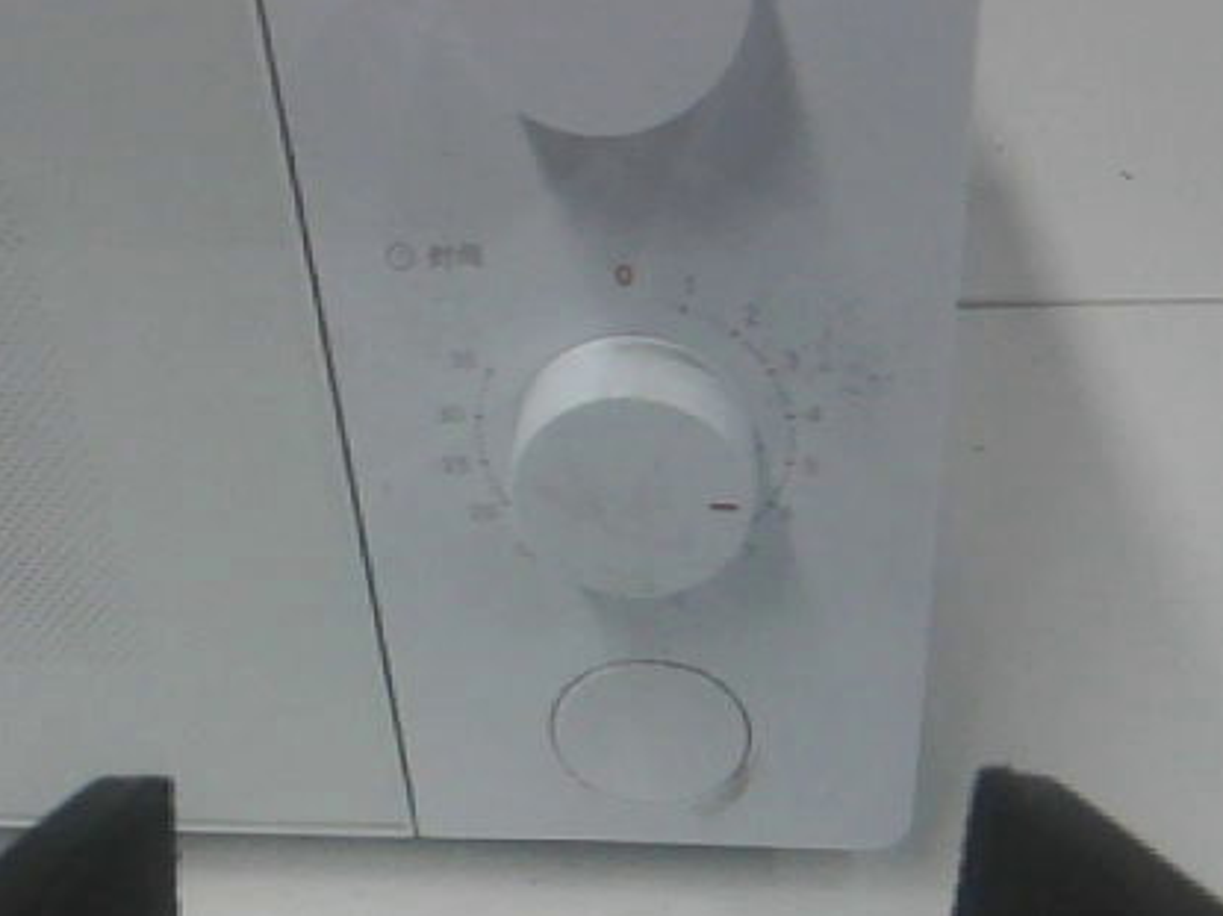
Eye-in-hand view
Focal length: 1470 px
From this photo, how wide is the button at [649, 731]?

Approx. 3.6 cm

